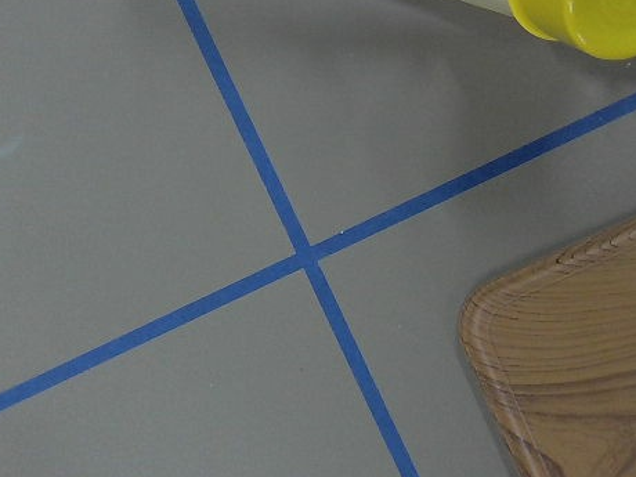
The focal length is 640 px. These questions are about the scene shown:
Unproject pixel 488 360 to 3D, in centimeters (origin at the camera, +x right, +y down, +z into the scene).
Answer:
(10.3, 7.3, 39.0)

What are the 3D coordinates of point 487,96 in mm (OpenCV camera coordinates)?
(107, -90, 405)

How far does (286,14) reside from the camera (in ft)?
1.31

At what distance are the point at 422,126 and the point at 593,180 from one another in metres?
0.11

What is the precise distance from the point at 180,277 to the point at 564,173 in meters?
0.25

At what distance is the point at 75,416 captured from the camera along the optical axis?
39.6cm

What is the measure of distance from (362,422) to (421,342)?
0.201ft

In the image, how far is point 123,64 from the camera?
0.40 meters

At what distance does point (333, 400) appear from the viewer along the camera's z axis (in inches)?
15.82

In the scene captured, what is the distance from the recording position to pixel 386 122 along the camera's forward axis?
1.323 feet

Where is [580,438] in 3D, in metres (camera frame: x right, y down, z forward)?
(0.157, 0.120, 0.391)

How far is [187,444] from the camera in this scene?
0.40 metres

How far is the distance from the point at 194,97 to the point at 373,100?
0.371 feet

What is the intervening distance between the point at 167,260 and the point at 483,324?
0.20 metres

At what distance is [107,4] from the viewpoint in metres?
0.40

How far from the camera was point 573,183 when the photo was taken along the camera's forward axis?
0.41m

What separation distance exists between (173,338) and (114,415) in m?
0.06

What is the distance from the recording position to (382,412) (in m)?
0.40
